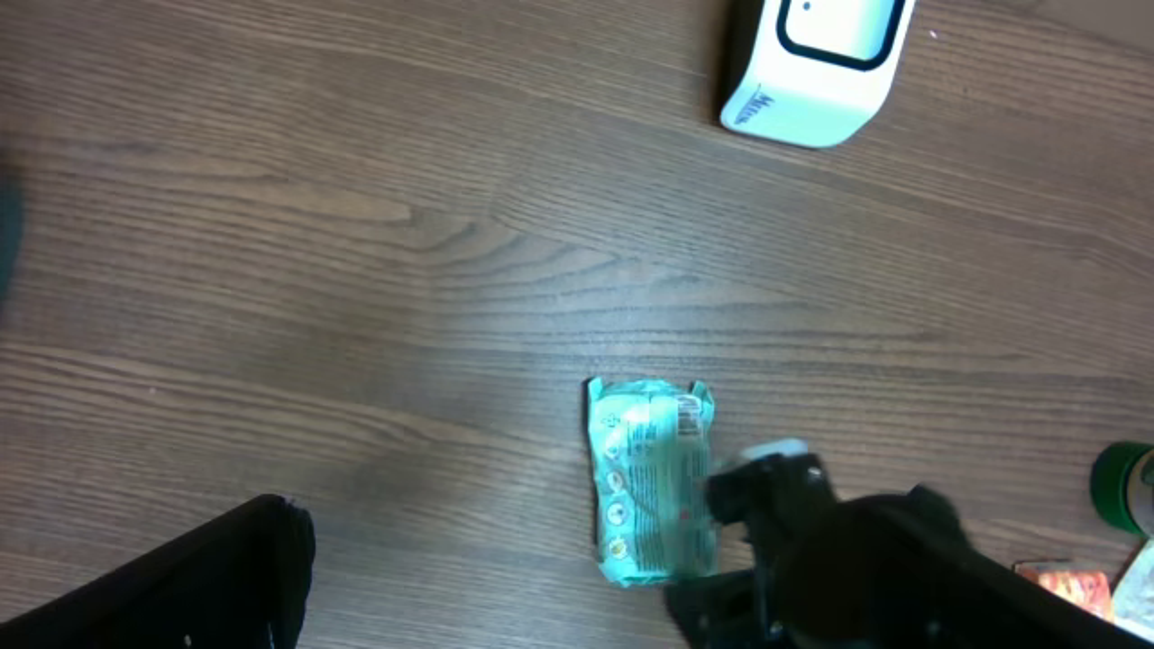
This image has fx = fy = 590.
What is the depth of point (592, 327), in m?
0.370
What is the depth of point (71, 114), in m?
0.327
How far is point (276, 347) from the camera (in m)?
0.338
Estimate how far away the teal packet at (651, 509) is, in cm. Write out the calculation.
True span ≈ 12.3 cm
Edge pixels: (650, 380), (653, 582)
Span in the image = √((653 - 650)² + (582 - 380)²) = 202 px
Depth = focal length · true span / span in the image = 590 · 12.3 / 202 = 35.9 cm
